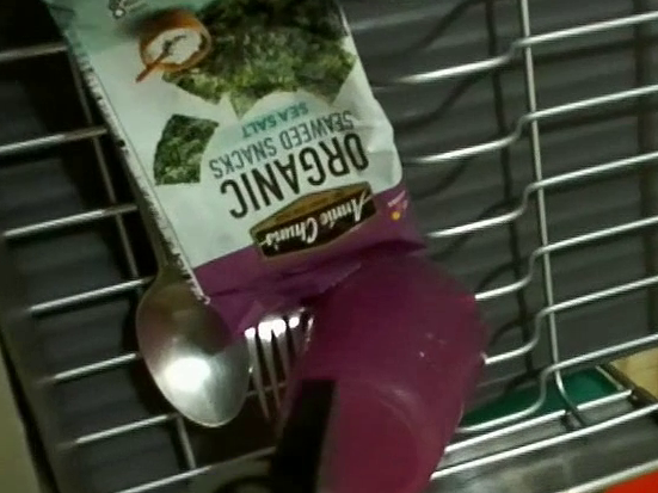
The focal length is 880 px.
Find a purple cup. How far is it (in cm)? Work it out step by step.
Pixel: (394, 340)
Opposite edges: (305, 348), (461, 415)
Apparent size = √((461 - 305)² + (415 - 348)²) = 170 px
Physical size ≈ 6.1 cm
Distance from the camera = focal length × physical size / apparent size = 880 × 6.1 / 170 = 31.6 cm
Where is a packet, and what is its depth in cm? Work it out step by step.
Pixel: (192, 6)
Opposite edges: (122, 148), (356, 55)
Apparent size = √((356 - 122)² + (148 - 55)²) = 252 px
Physical size ≈ 8.2 cm
Distance from the camera = focal length × physical size / apparent size = 880 × 8.2 / 252 = 28.6 cm
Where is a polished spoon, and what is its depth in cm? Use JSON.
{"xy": [192, 352], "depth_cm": 34.5}
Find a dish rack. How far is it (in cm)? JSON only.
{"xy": [559, 6], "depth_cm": 38.5}
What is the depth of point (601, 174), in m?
0.42
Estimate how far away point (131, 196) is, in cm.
33.6
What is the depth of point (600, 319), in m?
0.45
